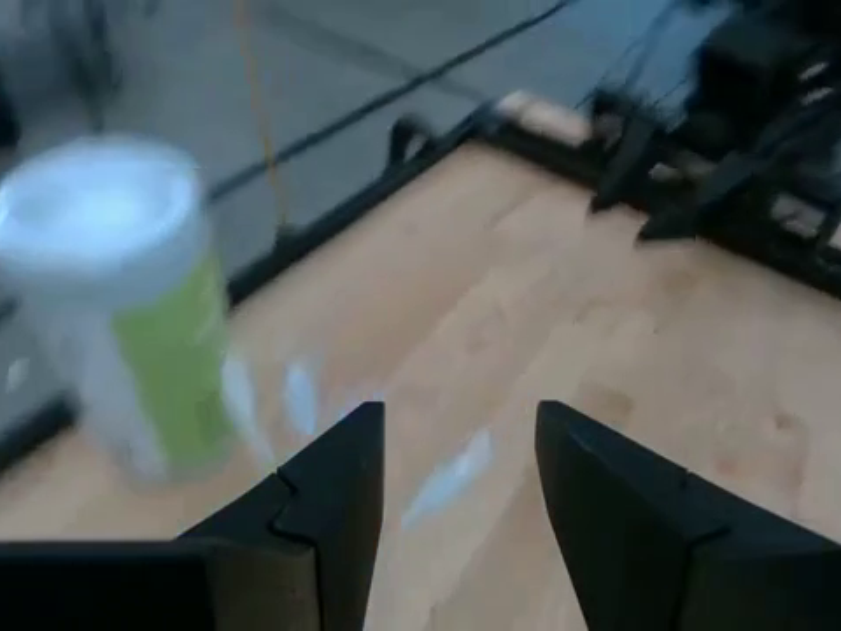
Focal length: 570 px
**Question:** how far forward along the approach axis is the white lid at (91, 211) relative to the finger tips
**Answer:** Roughly 18.7 cm.

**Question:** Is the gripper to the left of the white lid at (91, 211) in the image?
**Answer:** No.

